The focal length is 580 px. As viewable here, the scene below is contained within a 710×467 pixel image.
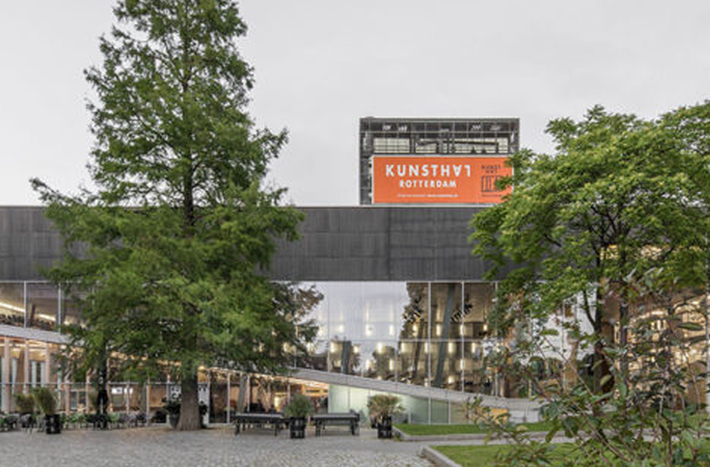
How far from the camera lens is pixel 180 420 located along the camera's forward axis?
77.7 feet

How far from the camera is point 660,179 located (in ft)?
67.0

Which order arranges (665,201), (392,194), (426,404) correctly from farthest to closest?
(392,194) > (426,404) > (665,201)

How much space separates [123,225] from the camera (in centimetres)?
2112

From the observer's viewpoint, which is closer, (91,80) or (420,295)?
(91,80)

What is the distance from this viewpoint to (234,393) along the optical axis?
30.1 metres

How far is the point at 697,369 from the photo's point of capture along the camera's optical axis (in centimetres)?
303

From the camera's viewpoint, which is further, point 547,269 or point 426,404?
point 426,404

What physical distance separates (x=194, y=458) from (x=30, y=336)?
60.4 feet

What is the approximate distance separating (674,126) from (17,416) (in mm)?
29562

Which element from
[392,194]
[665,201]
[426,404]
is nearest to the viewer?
[665,201]

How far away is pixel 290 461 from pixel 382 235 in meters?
18.8

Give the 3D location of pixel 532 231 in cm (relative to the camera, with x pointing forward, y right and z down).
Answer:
(2417, 751, -6)

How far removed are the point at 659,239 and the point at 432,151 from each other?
35417mm

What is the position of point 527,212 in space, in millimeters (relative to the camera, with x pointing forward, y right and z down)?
(22807, 6905, -843)

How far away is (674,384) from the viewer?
2896 millimetres

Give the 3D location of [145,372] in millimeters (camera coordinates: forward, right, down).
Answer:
(21312, -7487, 4996)

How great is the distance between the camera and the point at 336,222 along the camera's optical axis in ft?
105

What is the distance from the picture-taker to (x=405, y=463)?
560 inches

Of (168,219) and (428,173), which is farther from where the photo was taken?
(428,173)

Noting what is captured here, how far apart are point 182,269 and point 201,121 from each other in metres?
5.63

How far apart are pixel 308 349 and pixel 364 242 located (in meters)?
6.47

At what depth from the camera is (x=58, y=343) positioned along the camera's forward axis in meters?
30.1
